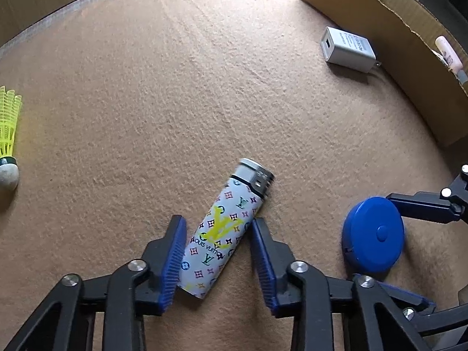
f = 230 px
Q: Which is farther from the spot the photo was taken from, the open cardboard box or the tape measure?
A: The open cardboard box is more distant.
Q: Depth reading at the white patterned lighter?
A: Somewhere near 12.0 centimetres.
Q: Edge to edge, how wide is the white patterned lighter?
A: 2.2 centimetres, roughly.
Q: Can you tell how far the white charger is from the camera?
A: The camera is 15.9 centimetres from the white charger.
